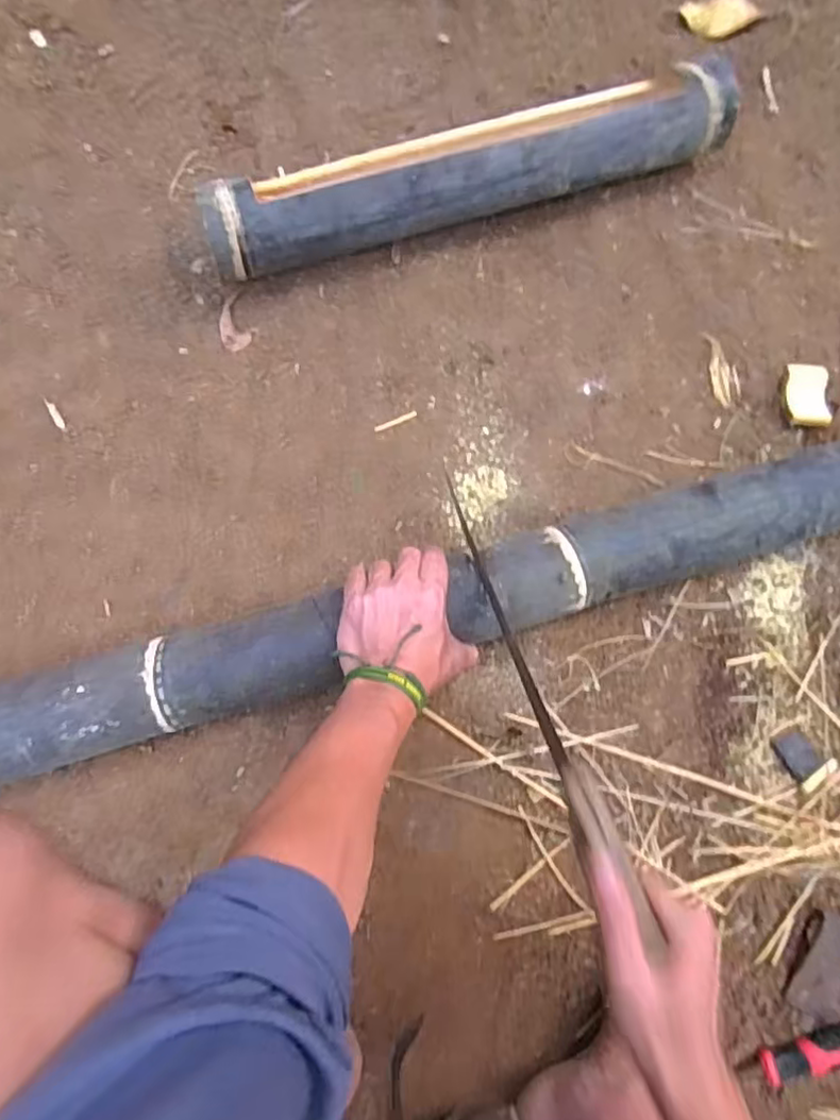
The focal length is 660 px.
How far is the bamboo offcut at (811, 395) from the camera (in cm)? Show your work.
Opposite edges: (807, 363), (807, 427)
Physical size: about 6.4 cm
Apparent size = 427 - 363 = 64 px
Depth = focal length * physical size / apparent size = 660 * 6.4 / 64 = 66.0 cm
